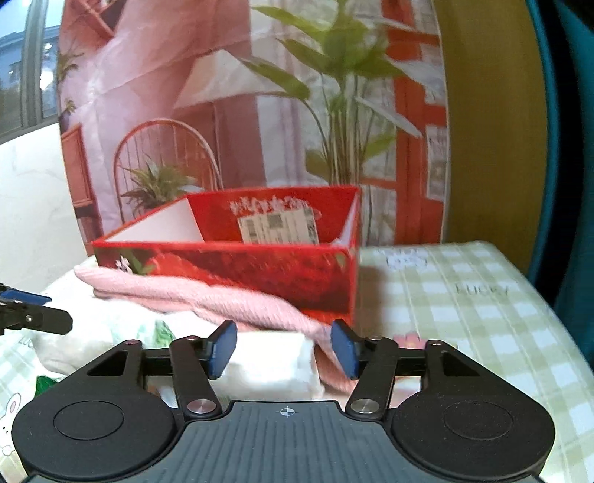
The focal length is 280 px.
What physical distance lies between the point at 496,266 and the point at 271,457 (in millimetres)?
499

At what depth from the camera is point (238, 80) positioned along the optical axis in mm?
511

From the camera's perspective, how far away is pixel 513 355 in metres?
0.216

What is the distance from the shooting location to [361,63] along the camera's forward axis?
42.8cm

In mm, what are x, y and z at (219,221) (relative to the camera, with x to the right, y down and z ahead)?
(-119, -67, 479)

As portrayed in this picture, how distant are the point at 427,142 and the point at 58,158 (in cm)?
133.3

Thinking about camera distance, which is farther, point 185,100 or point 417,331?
point 185,100

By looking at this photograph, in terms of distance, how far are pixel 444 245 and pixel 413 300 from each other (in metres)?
0.223

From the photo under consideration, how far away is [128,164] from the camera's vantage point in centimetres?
70.1

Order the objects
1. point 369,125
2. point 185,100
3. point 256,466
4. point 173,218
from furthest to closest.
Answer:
point 185,100 → point 369,125 → point 173,218 → point 256,466

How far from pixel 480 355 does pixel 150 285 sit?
0.335 meters

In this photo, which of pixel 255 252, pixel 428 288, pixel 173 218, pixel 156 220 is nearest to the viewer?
pixel 255 252

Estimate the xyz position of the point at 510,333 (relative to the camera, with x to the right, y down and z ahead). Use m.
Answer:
(0.268, 0.088, 0.246)

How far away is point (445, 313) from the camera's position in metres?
0.307

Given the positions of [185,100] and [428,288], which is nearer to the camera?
[428,288]

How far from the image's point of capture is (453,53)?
35.7cm

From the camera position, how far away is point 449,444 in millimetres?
40

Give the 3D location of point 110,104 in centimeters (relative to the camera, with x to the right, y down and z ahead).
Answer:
(-54.3, -47.3, 62.6)

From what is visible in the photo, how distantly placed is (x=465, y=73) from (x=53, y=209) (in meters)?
1.463

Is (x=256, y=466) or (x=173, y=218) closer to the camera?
(x=256, y=466)

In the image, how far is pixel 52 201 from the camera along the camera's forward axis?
0.862 m

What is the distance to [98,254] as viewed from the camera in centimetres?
28.8

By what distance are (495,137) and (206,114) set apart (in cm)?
64.1
